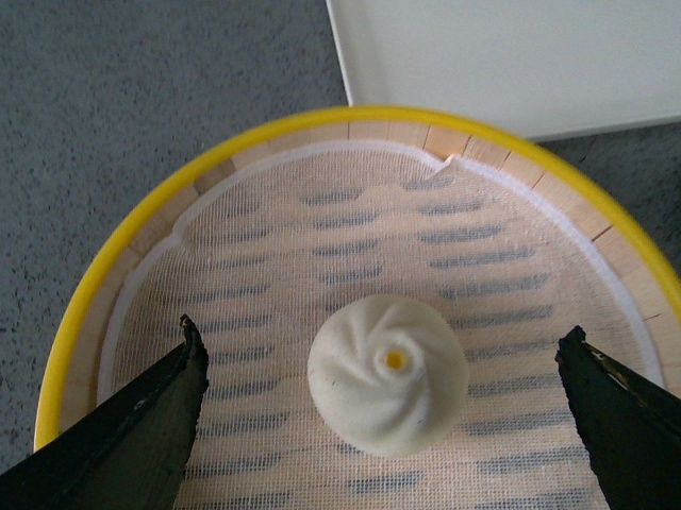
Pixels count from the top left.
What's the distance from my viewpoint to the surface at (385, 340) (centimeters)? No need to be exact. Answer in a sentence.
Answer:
The surface at (385, 340) appears at a camera distance of 14 cm.
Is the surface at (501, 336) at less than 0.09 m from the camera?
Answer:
nope
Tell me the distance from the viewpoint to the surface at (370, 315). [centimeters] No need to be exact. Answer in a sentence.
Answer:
The distance from the camera to the surface at (370, 315) is 15 cm.
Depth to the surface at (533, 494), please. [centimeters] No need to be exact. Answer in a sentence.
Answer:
In this image, the depth of the surface at (533, 494) is roughly 15 cm.
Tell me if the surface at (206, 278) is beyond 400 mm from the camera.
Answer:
nope
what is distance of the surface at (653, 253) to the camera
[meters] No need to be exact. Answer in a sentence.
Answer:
The surface at (653, 253) has a depth from the camera of 0.15 m.
